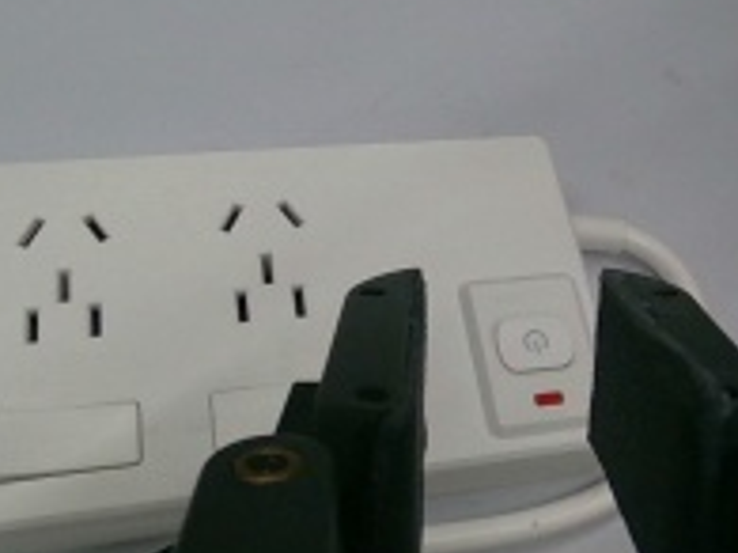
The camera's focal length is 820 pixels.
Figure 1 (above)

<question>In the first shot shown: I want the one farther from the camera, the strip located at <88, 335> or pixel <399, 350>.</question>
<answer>The strip located at <88, 335>.</answer>
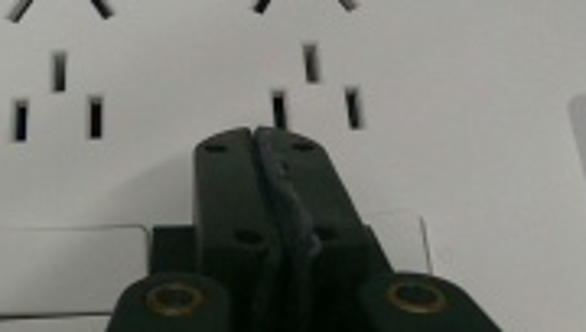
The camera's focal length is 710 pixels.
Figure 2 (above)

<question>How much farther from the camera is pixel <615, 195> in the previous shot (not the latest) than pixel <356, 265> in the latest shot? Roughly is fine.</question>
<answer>159 mm.</answer>
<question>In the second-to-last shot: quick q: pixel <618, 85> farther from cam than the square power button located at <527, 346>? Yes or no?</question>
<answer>Yes.</answer>
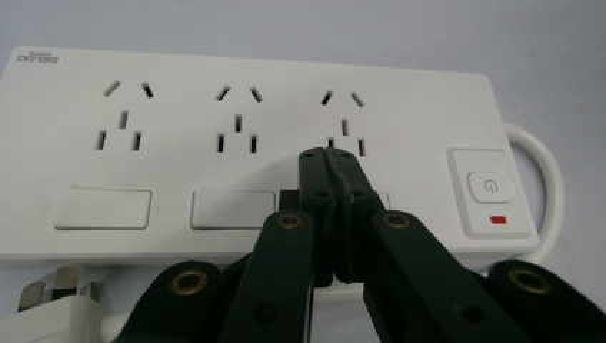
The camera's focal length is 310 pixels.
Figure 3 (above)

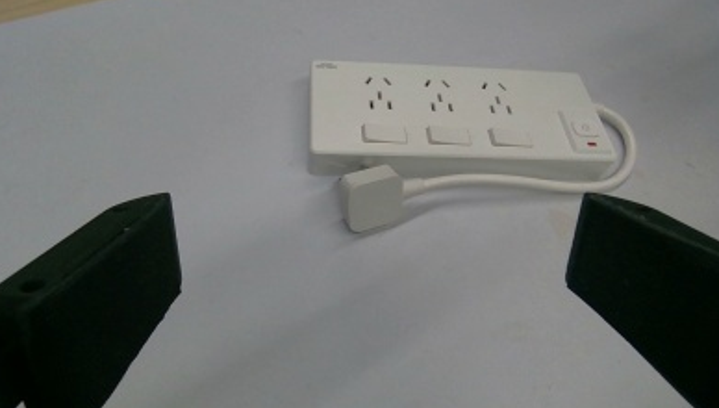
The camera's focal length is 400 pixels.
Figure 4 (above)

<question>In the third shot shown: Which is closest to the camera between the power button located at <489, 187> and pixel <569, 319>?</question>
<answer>Pixel <569, 319>.</answer>
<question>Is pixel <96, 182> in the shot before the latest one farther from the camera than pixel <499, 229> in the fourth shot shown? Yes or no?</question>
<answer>No.</answer>
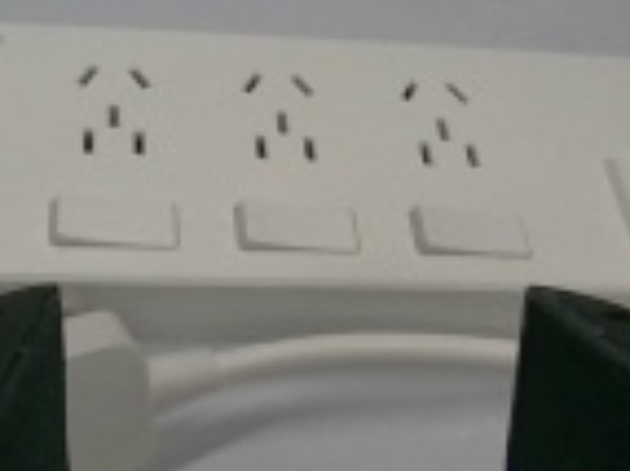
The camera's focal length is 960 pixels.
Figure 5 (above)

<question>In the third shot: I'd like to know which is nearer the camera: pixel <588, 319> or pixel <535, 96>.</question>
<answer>Pixel <588, 319>.</answer>
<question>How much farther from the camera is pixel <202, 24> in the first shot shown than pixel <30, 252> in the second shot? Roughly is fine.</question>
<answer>148 mm.</answer>
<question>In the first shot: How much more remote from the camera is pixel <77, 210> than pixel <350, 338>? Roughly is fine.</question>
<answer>99 mm.</answer>
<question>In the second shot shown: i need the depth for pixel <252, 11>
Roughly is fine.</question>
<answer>125 mm.</answer>
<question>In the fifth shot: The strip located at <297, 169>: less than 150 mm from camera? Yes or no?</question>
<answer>No.</answer>
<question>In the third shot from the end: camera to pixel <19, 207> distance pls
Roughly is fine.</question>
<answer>100 mm.</answer>
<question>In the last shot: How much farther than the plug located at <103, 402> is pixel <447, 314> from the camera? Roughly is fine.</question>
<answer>45 mm.</answer>
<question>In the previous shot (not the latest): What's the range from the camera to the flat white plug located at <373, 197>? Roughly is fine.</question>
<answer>234 mm.</answer>
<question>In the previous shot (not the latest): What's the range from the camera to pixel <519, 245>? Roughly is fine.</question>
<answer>257 mm.</answer>
